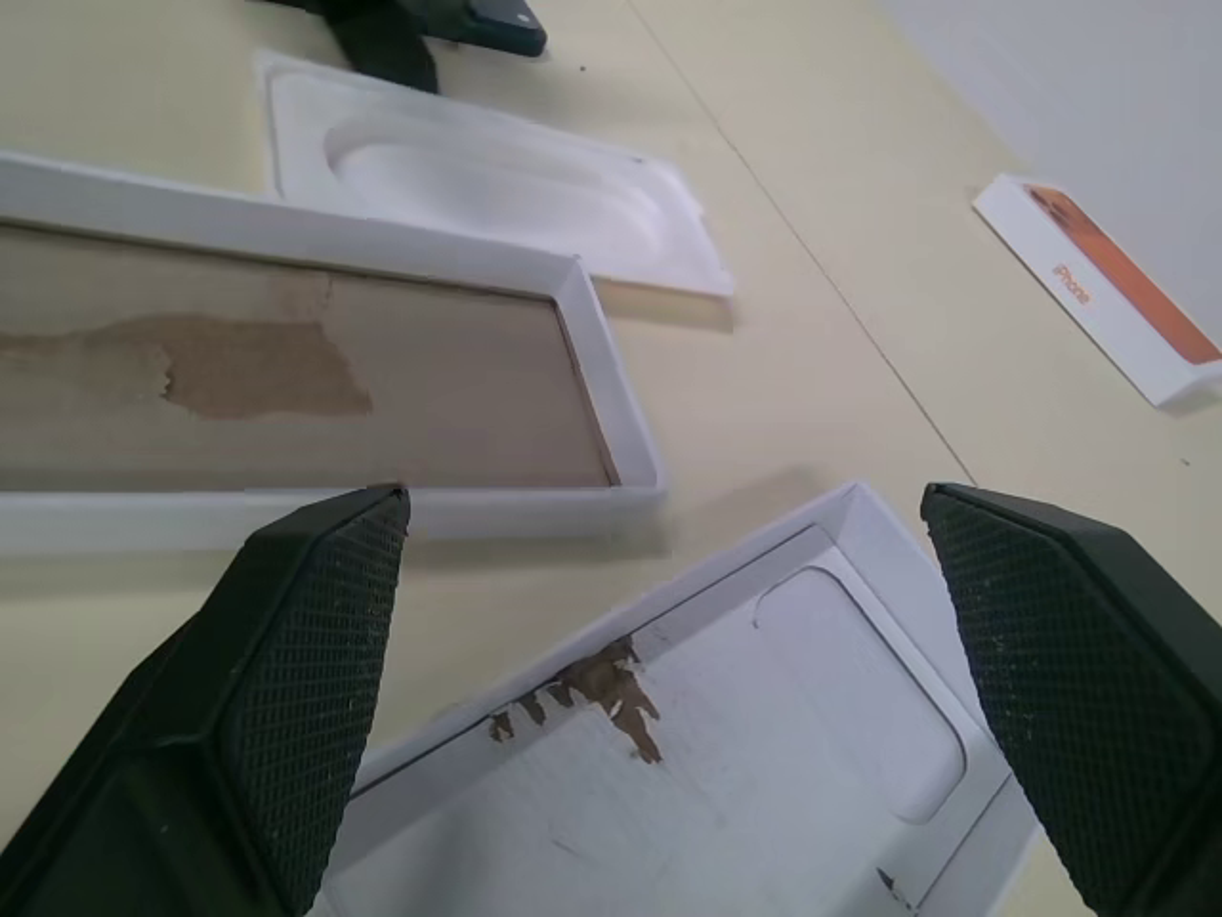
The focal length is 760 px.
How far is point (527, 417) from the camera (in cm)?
23.5
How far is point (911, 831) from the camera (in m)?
0.209
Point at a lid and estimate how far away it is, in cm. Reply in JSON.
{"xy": [371, 148], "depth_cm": 28.0}
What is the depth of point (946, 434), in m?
0.326
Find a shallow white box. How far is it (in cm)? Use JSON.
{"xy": [829, 778], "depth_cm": 20.9}
